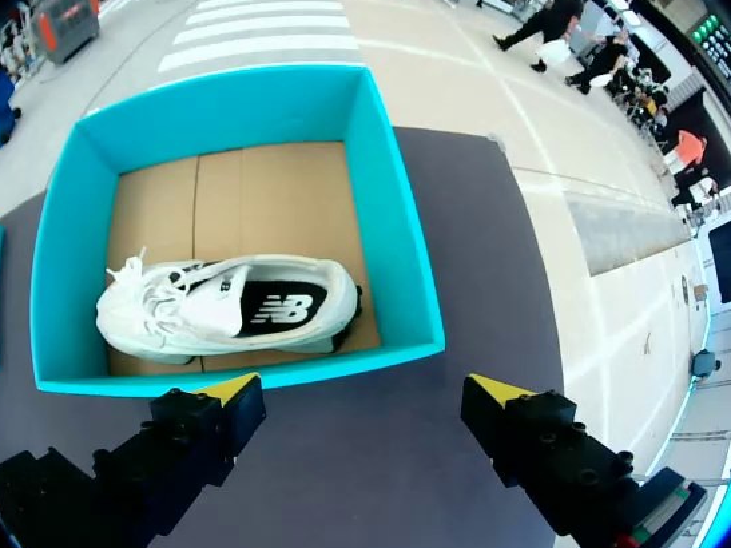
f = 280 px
Can you tell if the spot at pixel <481, 322> is more than 0.15 m away from the camera? Answer: yes
Can you tell if the spot at pixel <177, 341> is more than 0.5 m away from the camera? Answer: no
Can you tell if the spot at pixel <517, 302> is more than 0.8 m away from the camera? Answer: no
Can you tell if the spot at pixel <302, 118> is more than 0.48 m away from the camera? Answer: no
Can you tell if the spot at pixel <251, 386> is more than 0.04 m away from the camera? Answer: yes
Can you tell if the spot at pixel <326, 388> is more than 0.42 m away from the camera? Answer: no
Need depth of the spot at pixel <177, 404> from the camera. I need it in m. Number only. Answer: 0.065
Measure how far the spot at pixel <177, 341> and the spot at pixel <517, 302> are from each other. I need it in m. Number only. Answer: 0.436
